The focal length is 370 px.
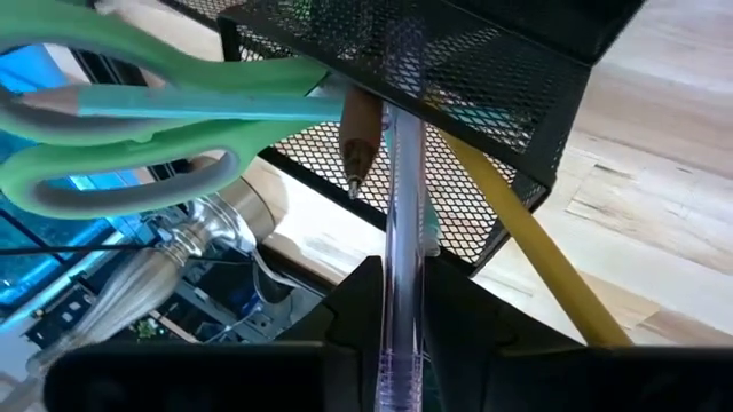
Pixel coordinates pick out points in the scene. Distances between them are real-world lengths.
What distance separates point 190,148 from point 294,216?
0.291 meters

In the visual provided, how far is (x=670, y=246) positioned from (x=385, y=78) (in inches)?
7.26

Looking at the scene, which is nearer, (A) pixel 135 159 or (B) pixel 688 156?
(A) pixel 135 159

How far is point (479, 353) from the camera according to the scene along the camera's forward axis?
61 mm

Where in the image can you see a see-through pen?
(403, 218)

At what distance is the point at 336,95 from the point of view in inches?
4.52

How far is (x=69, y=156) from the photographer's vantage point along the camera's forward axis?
105 mm

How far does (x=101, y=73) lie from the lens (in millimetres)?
374

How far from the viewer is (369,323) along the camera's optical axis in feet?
0.219

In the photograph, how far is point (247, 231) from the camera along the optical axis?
0.426 meters

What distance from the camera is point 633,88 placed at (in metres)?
0.151

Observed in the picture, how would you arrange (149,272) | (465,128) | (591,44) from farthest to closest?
(149,272) > (591,44) > (465,128)

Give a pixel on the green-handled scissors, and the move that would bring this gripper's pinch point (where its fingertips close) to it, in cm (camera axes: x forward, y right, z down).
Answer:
(258,129), offset (0.9, -4.5, -4.5)

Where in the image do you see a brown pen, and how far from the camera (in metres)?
[361, 136], 0.102 metres

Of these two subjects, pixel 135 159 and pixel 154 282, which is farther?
pixel 154 282

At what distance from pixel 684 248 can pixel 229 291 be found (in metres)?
3.469

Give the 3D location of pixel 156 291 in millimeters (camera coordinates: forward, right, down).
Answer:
(382, -221, 85)

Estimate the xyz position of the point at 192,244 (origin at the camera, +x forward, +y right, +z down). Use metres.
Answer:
(0.416, -0.198, 0.039)

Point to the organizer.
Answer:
(503, 79)

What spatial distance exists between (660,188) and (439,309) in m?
0.157

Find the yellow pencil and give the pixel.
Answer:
(551, 267)

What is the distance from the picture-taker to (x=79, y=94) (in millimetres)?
97
